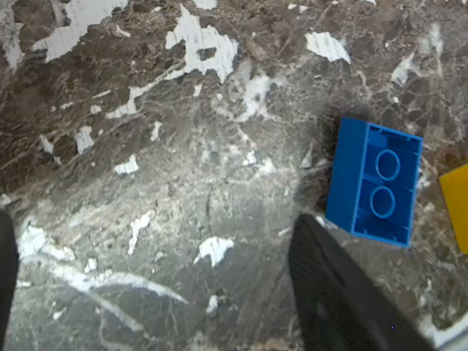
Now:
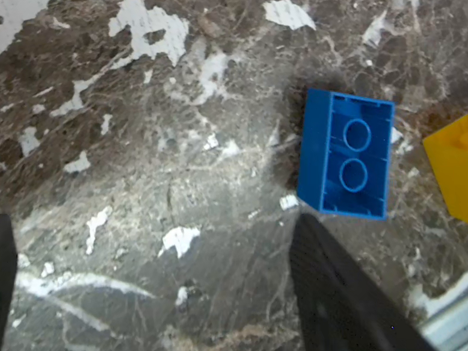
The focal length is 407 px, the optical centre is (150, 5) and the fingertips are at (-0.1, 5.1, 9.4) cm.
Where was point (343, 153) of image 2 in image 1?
[373, 180]
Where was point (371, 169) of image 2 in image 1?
[398, 198]
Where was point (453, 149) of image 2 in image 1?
out of view
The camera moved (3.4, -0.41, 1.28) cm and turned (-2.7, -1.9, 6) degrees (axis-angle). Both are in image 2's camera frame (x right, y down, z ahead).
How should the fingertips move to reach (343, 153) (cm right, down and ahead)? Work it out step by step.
In image 1: (373, 180)
Lens distortion: small
With the camera's turn undone = (373, 180) rotated by (2.7, 1.9, -6) degrees = (403, 136)
Parallax in x = 403 - 343 = 60 px
Pixels from centre = 403 - 150 = 253 px
Depth = (focal length · move right - pixels from centre · move ahead) / parallax = (407 · 3.4 - 253 · 1.28) / 60 = (1383.8 - 323.84) / 60 = 1059.96 / 60 = 17.7 cm
Right of the camera ≈ 8.4 cm
Down from the camera ≈ 6.0 cm
Offset = (right, down, depth) - fingertips = (8.4, 6.0, 17.7) - (-0.1, 5.1, 9.4) = (8.5, 0.9, 8.3) cm
Between the fingers? no
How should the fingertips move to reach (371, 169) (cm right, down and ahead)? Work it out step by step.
In image 1: (398, 198)
Lens distortion: small
With the camera's turn undone = (398, 198) rotated by (2.7, 1.9, -6) degrees = (430, 151)
Parallax in x = 430 - 371 = 59 px
Pixels from centre = 430 - 150 = 280 px
Depth = (focal length · move right - pixels from centre · move ahead) / parallax = (407 · 3.4 - 280 · 1.28) / 59 = (1383.8 - 358.4) / 59 = 1025.4 / 59 = 17.4 cm
Right of the camera ≈ 9.5 cm
Down from the camera ≈ 6.5 cm
Offset = (right, down, depth) - fingertips = (9.5, 6.5, 17.4) - (-0.1, 5.1, 9.4) = (9.6, 1.4, 8.0) cm
Between the fingers? no
